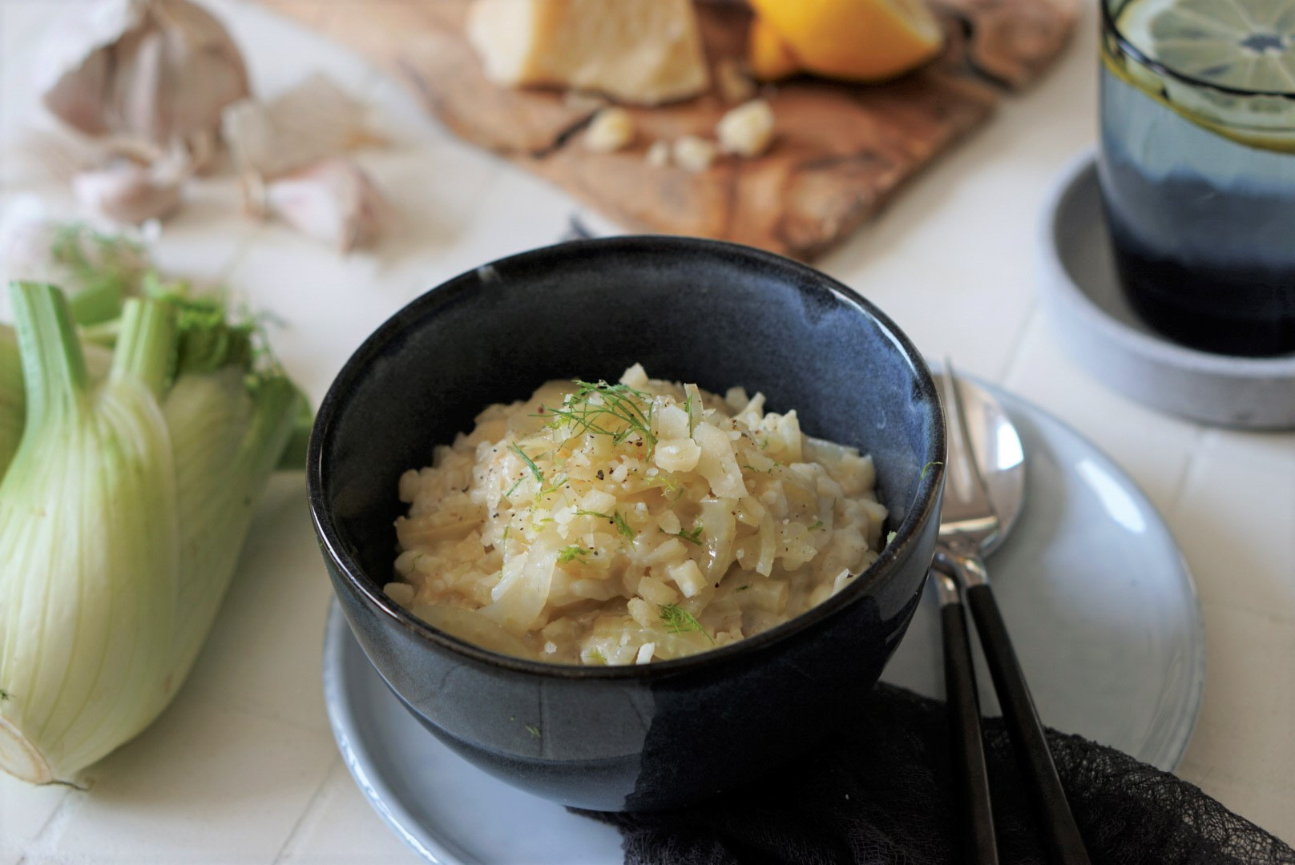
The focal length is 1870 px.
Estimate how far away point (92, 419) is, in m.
0.515
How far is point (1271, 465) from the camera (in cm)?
54.9
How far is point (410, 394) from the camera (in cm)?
47.2
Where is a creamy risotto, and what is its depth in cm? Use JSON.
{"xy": [631, 523], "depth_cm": 42.8}
